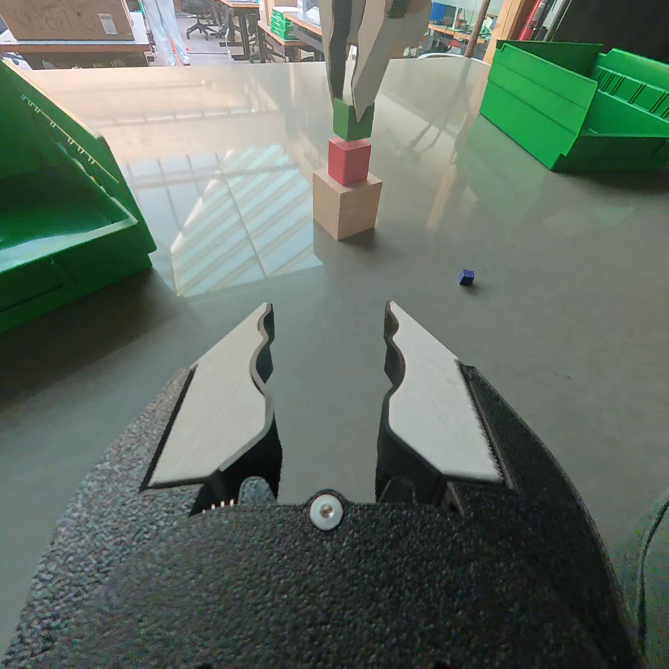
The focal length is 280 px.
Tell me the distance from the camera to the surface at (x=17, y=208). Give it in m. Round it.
0.30 m

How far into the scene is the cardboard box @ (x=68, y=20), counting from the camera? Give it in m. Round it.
1.56 m

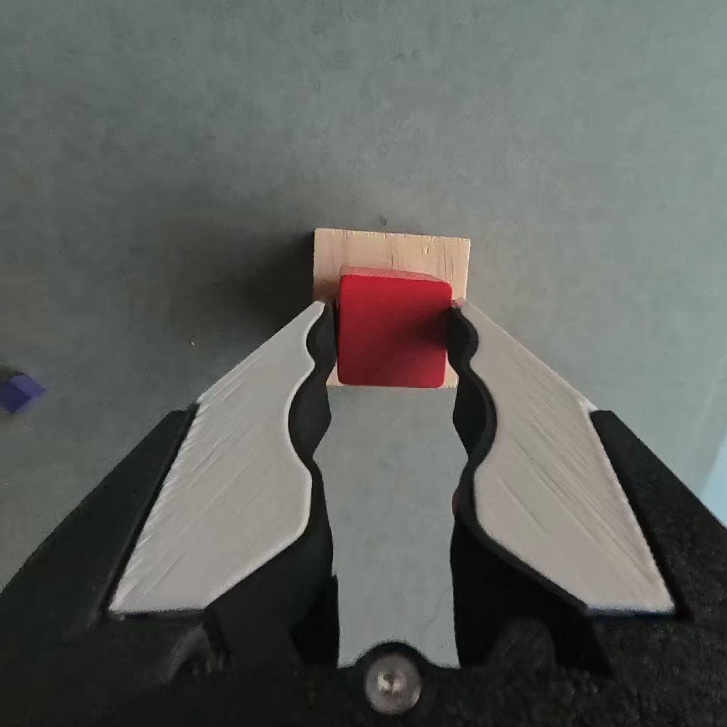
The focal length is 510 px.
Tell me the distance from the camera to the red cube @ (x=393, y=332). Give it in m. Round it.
0.13 m

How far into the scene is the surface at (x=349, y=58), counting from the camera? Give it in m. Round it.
0.19 m

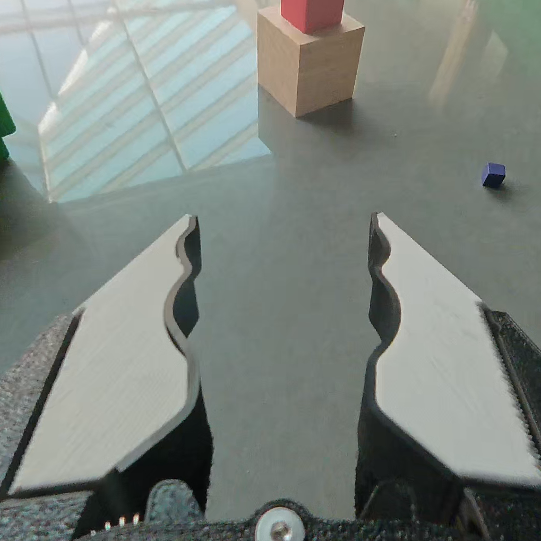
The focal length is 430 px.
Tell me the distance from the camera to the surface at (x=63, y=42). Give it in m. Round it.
0.34 m

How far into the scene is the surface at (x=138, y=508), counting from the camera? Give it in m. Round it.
0.07 m

